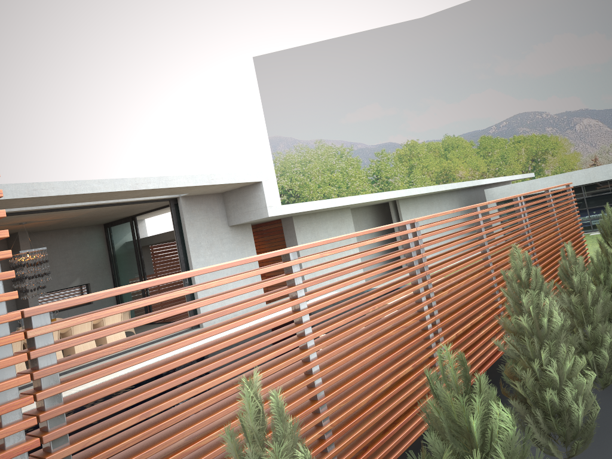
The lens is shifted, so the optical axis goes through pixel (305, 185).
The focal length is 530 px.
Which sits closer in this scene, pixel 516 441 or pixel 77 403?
pixel 77 403

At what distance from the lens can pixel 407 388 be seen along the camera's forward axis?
4441 millimetres

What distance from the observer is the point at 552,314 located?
4.89 metres

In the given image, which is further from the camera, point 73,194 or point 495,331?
point 73,194

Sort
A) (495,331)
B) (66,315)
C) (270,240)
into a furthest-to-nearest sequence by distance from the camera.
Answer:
(270,240) → (66,315) → (495,331)

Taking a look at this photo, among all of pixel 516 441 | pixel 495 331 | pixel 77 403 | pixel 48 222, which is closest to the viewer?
pixel 77 403

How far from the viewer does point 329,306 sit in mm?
12362

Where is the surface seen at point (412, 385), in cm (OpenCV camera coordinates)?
(90, 171, 449)

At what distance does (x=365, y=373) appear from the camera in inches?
155

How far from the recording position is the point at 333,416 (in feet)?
12.0

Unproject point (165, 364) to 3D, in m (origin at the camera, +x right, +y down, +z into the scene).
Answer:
(-0.71, 0.91, 2.67)

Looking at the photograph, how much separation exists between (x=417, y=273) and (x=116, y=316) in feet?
29.7

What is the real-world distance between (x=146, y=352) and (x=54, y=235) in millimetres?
14331

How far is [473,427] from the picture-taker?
324cm

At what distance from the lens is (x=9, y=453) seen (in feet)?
6.70

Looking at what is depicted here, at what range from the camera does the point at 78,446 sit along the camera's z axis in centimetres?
225

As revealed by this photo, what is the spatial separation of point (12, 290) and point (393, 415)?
13.2 m

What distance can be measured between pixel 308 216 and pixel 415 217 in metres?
7.43

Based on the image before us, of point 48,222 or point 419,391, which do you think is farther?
point 48,222

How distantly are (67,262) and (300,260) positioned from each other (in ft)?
45.5

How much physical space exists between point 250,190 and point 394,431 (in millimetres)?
9955

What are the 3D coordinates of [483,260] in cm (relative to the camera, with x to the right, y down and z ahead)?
(218, 92, 648)

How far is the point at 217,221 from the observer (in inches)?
549
